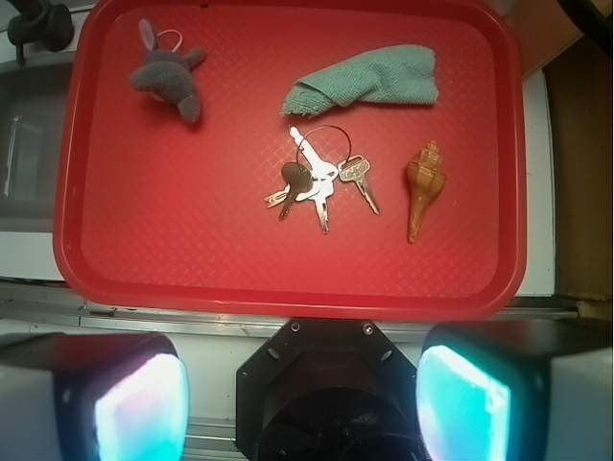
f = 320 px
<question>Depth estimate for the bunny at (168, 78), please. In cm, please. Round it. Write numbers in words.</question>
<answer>twenty-four centimetres</answer>
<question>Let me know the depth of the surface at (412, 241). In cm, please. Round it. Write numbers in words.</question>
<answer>twenty-seven centimetres</answer>
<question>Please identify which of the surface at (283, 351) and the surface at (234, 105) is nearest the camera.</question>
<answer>the surface at (283, 351)</answer>
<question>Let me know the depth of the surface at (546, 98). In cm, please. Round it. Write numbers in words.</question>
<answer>twenty-eight centimetres</answer>
